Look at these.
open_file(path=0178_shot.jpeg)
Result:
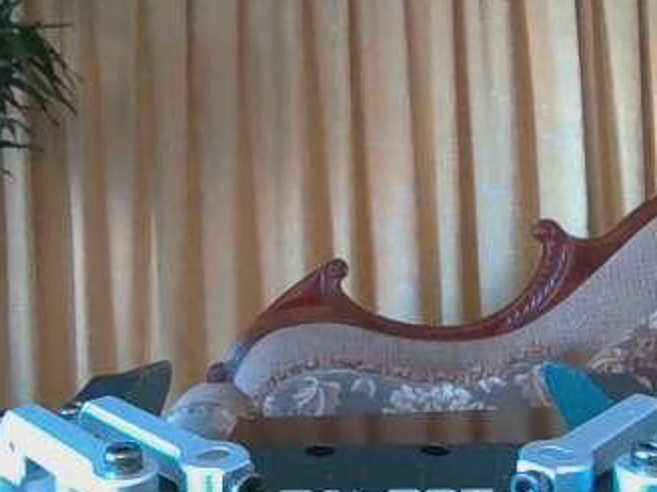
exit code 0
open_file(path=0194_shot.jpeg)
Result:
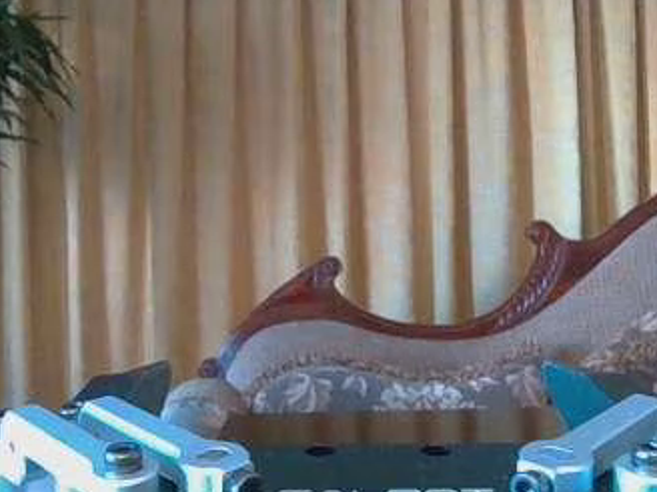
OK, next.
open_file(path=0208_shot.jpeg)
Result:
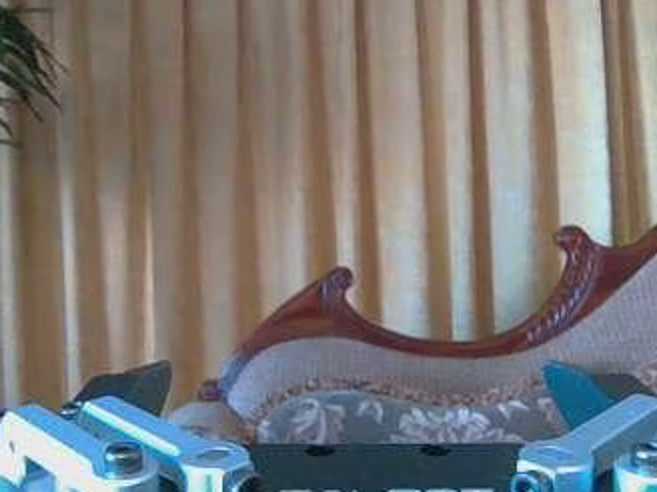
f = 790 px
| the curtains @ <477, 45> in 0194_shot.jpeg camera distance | 256 cm. |
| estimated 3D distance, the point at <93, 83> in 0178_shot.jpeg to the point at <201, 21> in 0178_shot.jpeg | 42 cm. |
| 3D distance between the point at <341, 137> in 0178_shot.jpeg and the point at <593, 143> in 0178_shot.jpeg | 83 cm. |
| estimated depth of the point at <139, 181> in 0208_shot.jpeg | 243 cm. |
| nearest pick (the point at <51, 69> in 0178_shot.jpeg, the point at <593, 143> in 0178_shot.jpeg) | The point at <51, 69> in 0178_shot.jpeg. |
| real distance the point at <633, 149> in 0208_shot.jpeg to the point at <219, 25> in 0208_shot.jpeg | 133 cm. |
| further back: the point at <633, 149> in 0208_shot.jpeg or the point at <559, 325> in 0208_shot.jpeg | The point at <633, 149> in 0208_shot.jpeg. |
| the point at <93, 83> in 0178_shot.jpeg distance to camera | 258 cm. |
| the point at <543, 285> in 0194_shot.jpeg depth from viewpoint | 208 cm. |
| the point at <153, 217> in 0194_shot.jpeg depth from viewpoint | 261 cm. |
